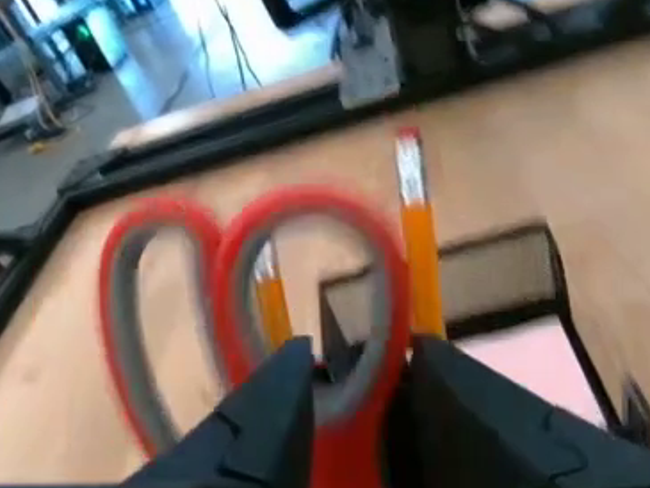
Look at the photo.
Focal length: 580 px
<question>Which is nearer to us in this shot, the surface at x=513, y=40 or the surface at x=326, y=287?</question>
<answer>surface at x=326, y=287</answer>
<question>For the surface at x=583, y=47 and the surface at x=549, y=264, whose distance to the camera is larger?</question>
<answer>surface at x=583, y=47</answer>
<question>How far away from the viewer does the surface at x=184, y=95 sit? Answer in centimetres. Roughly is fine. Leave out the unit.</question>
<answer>333</answer>
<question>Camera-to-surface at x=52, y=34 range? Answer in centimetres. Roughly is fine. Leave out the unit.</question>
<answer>396</answer>
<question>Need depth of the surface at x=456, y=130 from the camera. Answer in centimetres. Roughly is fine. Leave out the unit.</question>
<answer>43</answer>
